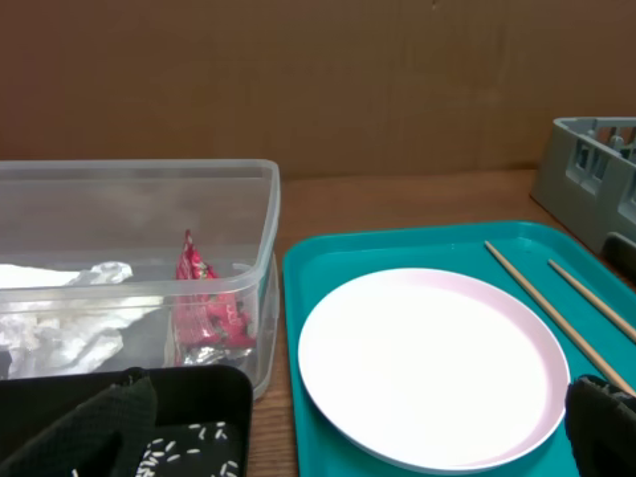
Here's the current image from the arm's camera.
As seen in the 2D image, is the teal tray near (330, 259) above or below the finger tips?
In the 2D image, the teal tray near (330, 259) is above the finger tips.
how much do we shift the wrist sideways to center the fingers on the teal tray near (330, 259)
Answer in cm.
3.2cm to the left.
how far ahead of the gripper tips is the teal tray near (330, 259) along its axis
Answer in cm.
It's 30.6cm.
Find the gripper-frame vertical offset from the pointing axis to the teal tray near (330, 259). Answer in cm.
Move the gripper 13.3cm down.
